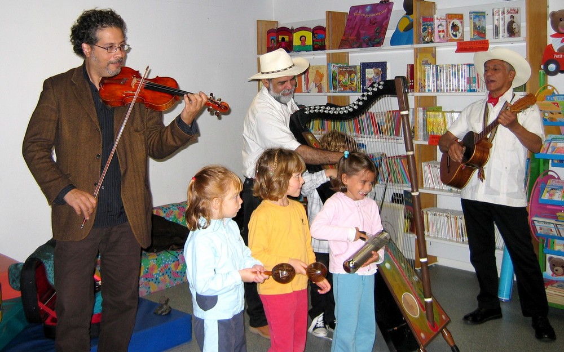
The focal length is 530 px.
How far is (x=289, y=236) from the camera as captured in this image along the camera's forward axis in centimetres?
239

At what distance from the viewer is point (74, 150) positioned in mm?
2326

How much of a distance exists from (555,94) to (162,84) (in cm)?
264

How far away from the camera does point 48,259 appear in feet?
11.5

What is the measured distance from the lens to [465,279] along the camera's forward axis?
4.29 metres

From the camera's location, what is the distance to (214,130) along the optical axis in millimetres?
5242

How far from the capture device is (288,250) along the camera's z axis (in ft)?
7.84

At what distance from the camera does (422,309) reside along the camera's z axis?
267 centimetres

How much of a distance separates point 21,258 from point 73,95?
210cm

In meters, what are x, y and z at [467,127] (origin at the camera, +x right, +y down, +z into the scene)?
(1.20, -0.32, 3.47)

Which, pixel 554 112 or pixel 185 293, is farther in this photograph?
pixel 185 293

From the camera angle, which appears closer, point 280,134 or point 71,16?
point 280,134

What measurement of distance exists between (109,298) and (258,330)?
1100mm

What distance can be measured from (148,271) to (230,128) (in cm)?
182

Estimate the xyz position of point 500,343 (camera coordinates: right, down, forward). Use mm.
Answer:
(1285, 988, 3139)

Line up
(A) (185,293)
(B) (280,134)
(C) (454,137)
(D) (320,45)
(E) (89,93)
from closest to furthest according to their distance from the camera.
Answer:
(E) (89,93) < (B) (280,134) < (C) (454,137) < (A) (185,293) < (D) (320,45)

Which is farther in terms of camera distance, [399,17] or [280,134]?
[399,17]

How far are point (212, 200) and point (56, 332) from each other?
3.18 ft

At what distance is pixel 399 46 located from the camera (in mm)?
4438

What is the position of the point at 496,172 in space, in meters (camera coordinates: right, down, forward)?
(1.31, -0.02, 3.26)

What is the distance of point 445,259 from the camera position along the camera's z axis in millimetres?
4684

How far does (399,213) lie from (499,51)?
1276 mm

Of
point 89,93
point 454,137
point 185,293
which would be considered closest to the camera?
point 89,93
